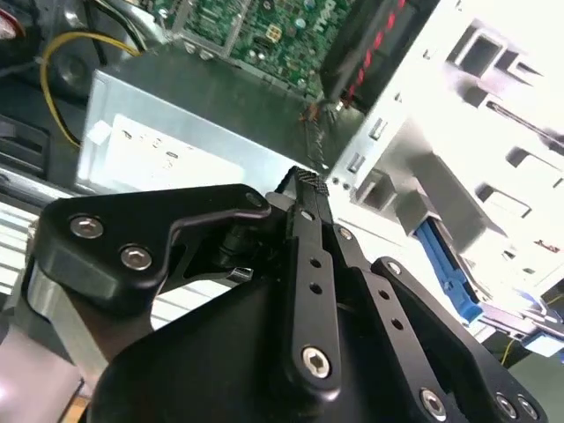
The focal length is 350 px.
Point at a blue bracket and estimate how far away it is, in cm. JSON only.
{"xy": [451, 277], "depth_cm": 29.9}
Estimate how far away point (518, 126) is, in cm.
34.5
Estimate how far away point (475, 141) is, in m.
0.355
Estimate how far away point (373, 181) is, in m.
0.363
